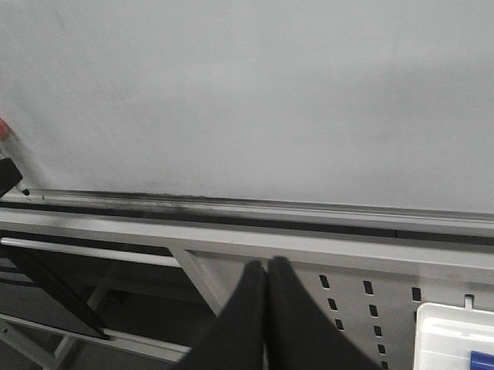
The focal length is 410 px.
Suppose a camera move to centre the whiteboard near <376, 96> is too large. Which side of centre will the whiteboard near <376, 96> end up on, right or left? left
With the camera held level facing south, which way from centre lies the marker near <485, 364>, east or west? west
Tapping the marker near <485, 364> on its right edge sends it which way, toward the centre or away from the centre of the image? toward the centre
